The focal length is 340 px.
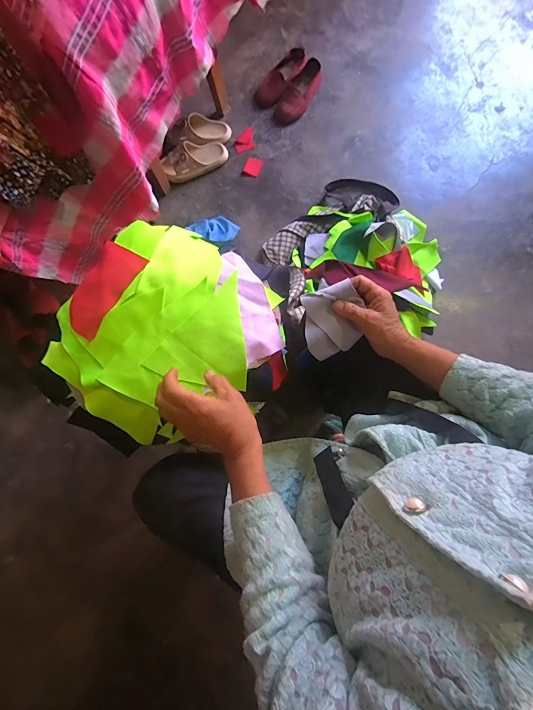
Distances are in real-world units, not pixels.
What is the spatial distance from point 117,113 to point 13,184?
0.251 meters

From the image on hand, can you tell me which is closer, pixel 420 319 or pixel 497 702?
pixel 497 702

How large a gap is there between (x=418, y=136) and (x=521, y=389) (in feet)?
3.454

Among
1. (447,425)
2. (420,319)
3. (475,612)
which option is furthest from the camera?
(420,319)

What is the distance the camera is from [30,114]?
0.607m

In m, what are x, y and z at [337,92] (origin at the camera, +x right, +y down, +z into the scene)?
(0.238, -0.888, 1.147)

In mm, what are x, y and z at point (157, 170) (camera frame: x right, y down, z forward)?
(-327, -551, 1015)

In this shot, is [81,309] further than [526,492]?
Yes

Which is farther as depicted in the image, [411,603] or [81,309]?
[81,309]

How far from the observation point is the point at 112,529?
34.40 inches

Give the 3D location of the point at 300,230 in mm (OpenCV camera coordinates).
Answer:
(99, -357, 976)

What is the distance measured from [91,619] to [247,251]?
1062 millimetres

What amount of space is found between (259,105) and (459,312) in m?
0.940

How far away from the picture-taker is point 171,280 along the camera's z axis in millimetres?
485

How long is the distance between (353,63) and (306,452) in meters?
1.355

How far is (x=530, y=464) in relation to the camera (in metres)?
0.286

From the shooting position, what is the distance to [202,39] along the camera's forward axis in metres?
0.755

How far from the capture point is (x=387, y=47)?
1.185 metres

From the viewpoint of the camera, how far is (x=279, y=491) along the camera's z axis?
1.632 ft

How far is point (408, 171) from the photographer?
3.485 feet

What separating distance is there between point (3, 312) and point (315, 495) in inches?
41.45

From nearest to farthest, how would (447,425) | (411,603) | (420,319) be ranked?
(411,603), (447,425), (420,319)

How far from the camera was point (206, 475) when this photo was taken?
504 mm
